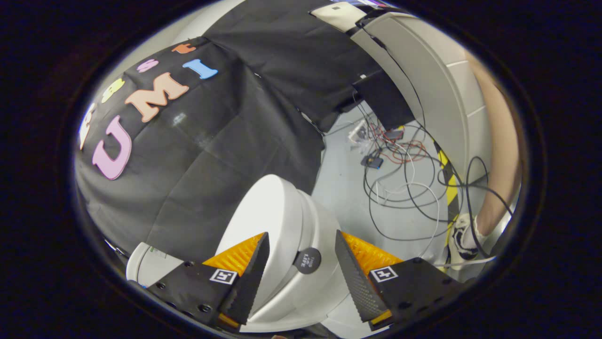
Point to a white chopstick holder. This image doesn't seem to have a white chopstick holder in it.
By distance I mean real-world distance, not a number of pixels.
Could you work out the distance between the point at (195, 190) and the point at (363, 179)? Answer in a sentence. They're about 73.0 cm apart.
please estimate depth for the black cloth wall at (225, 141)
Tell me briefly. Close to 68.7 cm.
